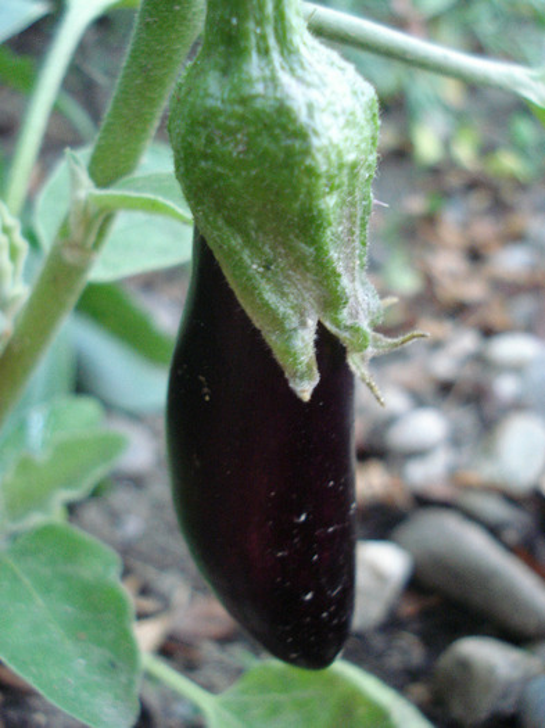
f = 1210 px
Check whether the distance from the camera to the leaf seen at (x=131, y=226) exceeds 10cm. True or false?
Answer:
true
In this picture, how far from the camera is the green stem seen at (x=176, y=681) (centimeters)?
Answer:
36.3cm
Is the eggplant seen at (x=262, y=473) more in the foreground than the spot at pixel (x=260, y=115)? True or false?
Answer:
false
Seen from the camera, which is farther off, the spot at pixel (x=488, y=72) or the spot at pixel (x=108, y=563)?
Answer:
the spot at pixel (x=108, y=563)
